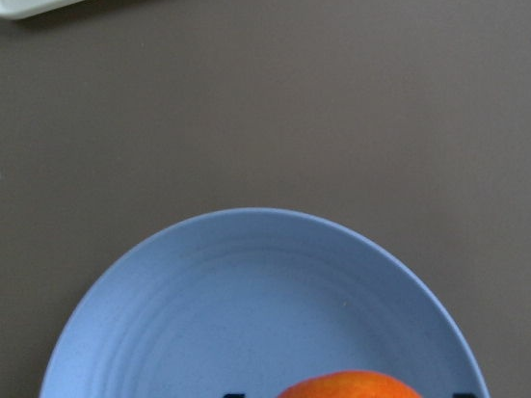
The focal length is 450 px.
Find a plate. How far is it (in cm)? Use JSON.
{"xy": [241, 302], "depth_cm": 24.3}
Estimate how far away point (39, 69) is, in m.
0.298
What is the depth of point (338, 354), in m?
0.230
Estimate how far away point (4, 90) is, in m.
0.300
